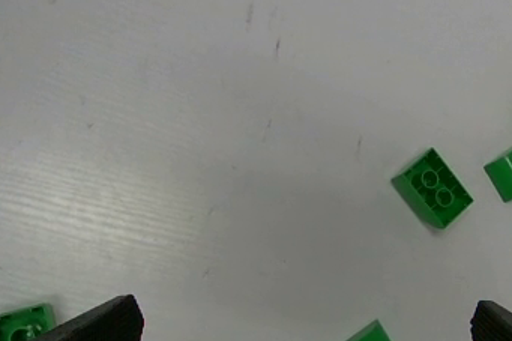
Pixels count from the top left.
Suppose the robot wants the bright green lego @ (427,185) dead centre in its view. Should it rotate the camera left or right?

right

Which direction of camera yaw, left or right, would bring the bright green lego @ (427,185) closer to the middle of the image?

right

